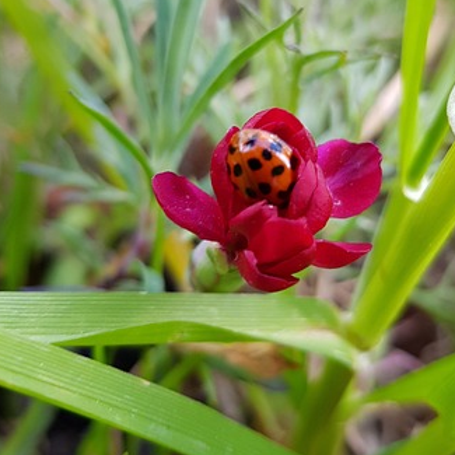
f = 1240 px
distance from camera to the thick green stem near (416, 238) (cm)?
Approximately 9.2 cm
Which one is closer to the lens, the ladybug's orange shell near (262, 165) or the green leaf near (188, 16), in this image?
The ladybug's orange shell
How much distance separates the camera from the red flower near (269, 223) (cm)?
Approximately 8.0 cm
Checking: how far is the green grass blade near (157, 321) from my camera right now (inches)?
Approximately 3.3 in
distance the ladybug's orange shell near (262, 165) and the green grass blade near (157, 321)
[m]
Approximately 0.014 m
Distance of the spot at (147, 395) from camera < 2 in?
No
